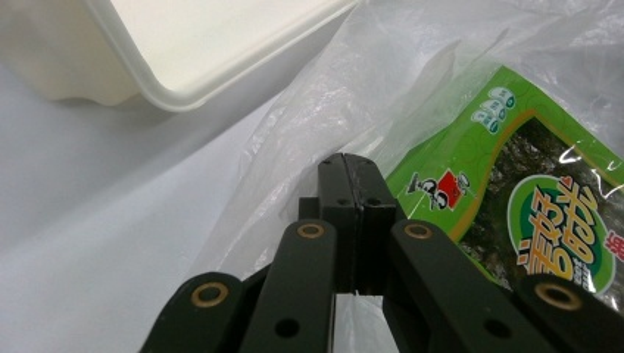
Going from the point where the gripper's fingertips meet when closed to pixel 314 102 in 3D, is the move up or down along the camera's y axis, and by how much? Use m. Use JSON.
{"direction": "up", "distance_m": 0.040}

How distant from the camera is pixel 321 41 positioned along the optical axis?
0.167 m

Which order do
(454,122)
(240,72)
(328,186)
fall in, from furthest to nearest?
(454,122) > (240,72) > (328,186)

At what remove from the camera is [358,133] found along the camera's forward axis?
0.435 ft

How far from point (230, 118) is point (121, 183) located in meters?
0.050

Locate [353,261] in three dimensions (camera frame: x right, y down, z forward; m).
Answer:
(0.011, 0.022, 0.083)

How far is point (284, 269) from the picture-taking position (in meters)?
0.061

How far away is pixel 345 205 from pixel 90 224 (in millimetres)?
95

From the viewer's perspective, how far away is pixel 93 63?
3.78 inches

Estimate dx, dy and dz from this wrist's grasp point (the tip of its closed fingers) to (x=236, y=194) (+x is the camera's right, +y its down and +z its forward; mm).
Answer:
(-40, 1, 12)

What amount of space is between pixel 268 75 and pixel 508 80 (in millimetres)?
114

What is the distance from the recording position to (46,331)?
0.101 metres

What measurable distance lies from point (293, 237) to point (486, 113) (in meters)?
0.113

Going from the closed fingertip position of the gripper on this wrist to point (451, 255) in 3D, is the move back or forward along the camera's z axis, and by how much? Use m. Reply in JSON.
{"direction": "back", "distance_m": 0.048}

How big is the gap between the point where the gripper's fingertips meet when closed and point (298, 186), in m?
0.015

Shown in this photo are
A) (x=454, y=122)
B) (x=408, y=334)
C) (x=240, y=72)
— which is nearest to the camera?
(x=408, y=334)

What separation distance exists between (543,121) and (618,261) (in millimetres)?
65

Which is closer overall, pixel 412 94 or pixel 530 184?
pixel 530 184

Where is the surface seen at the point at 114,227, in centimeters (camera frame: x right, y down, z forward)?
(-7.2, 1.9, 11.6)

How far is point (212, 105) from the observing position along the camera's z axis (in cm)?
14.1

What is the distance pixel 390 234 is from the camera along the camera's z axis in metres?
0.073

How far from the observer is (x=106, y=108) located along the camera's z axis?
131 millimetres

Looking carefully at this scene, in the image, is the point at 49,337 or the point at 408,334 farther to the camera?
the point at 49,337

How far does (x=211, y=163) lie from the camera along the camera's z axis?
0.431 ft

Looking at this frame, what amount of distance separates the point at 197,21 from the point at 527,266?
18.1cm

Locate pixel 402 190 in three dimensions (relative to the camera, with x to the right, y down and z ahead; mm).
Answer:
(35, 6, 119)

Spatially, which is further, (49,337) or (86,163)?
(86,163)
